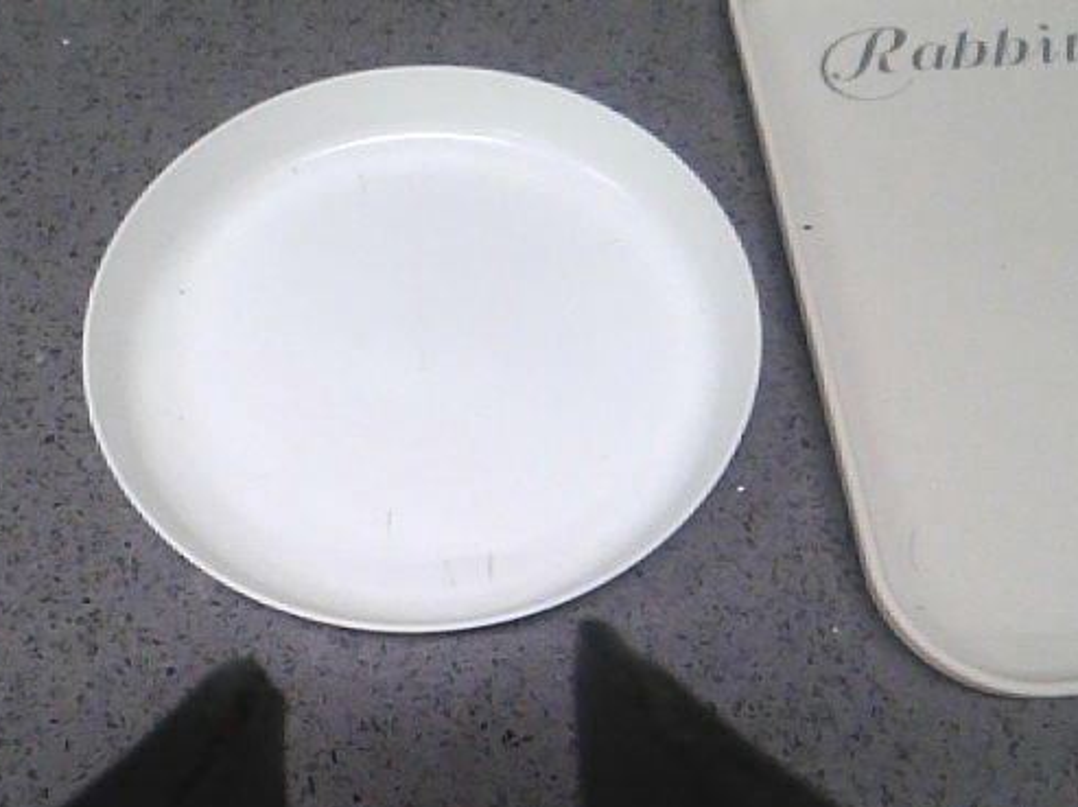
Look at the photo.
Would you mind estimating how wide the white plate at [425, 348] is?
18.2 centimeters

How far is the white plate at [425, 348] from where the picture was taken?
31.1 centimeters

